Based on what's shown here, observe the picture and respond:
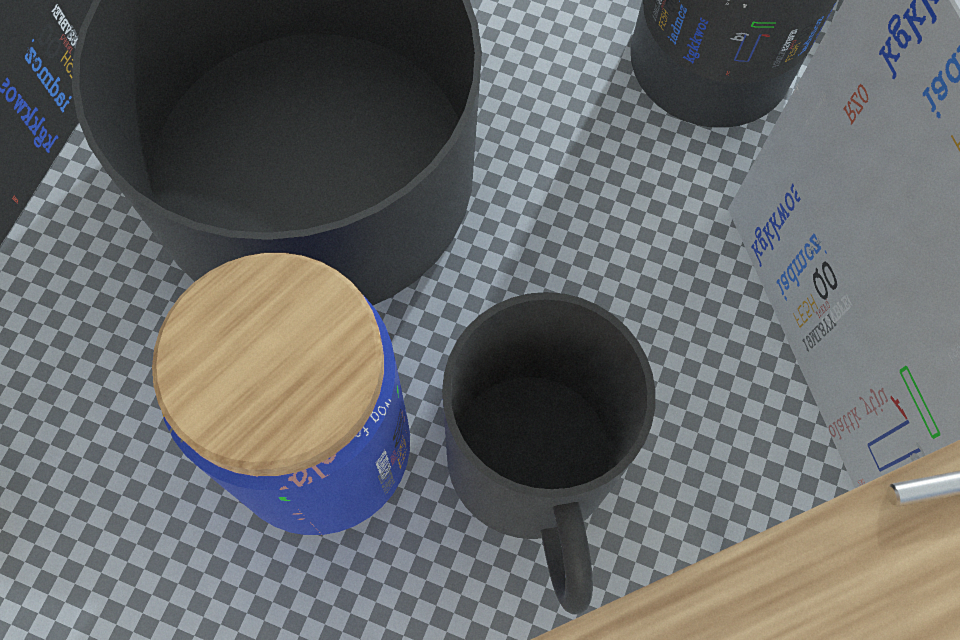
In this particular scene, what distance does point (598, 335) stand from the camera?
37.7 centimetres

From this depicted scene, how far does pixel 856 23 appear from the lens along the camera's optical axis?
336mm

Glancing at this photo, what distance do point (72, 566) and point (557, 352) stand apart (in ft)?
0.757

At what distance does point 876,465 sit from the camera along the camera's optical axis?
41.4cm

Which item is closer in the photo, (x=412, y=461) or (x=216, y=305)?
(x=216, y=305)

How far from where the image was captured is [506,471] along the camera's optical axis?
43.7cm

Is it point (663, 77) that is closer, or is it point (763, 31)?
point (763, 31)

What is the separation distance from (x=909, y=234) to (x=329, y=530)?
0.258 m

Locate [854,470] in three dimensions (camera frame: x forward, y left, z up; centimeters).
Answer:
(43.5, -16.8, -6.8)

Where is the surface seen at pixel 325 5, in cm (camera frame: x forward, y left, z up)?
(49.7, 7.9, 16.1)

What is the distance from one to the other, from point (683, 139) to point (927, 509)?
0.340m

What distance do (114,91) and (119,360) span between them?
0.124 m

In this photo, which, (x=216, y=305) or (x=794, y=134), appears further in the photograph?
(x=794, y=134)

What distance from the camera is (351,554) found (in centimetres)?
42.7

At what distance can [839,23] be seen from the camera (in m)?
0.346

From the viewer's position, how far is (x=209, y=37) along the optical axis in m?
0.492

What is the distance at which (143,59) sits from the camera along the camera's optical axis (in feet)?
1.506
